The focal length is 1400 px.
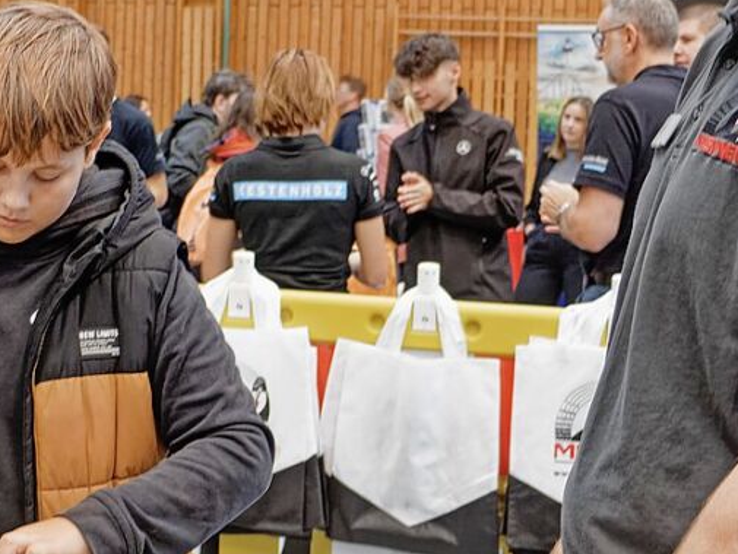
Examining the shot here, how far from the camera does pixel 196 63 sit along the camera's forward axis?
12702 millimetres

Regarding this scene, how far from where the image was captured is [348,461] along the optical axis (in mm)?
3224

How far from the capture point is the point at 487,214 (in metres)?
5.15

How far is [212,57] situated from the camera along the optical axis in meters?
12.7

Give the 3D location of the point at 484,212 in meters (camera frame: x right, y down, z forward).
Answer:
(0.42, -0.24, 5.15)

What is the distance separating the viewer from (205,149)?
704 cm

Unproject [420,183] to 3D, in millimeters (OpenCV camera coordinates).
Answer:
(186, -345, 5174)

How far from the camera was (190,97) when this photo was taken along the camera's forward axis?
1250 cm

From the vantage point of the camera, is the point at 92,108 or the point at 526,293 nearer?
the point at 92,108

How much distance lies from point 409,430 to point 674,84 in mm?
1359

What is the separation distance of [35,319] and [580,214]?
234 centimetres

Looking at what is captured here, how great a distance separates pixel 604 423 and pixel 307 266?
3078 millimetres

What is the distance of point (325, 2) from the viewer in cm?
1258

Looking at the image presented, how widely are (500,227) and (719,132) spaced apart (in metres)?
3.90

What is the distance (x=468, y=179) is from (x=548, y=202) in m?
1.14

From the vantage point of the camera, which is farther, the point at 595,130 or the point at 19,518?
the point at 595,130

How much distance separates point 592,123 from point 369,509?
1265mm

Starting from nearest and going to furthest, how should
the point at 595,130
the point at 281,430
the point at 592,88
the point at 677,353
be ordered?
the point at 677,353
the point at 281,430
the point at 595,130
the point at 592,88

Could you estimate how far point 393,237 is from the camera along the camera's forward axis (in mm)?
5296

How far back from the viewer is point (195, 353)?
1.83m

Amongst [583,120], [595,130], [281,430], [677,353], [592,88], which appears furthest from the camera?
[592,88]

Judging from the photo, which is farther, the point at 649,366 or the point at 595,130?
the point at 595,130

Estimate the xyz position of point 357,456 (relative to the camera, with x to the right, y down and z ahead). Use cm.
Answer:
(-3, 41, 322)
